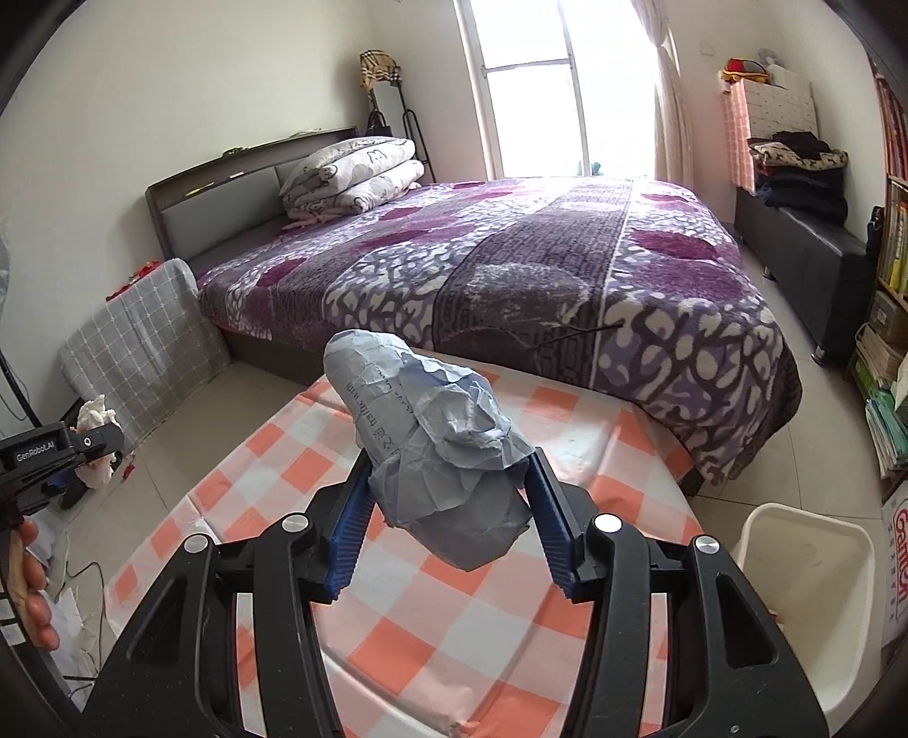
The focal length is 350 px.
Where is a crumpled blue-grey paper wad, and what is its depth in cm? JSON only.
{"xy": [437, 443], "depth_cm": 9.6}
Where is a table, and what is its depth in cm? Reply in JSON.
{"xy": [432, 636], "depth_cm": 22.6}
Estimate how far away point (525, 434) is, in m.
0.38
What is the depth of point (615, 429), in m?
0.38
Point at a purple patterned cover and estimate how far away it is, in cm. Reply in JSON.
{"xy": [539, 267], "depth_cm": 54.0}
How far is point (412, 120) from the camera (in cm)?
223.0
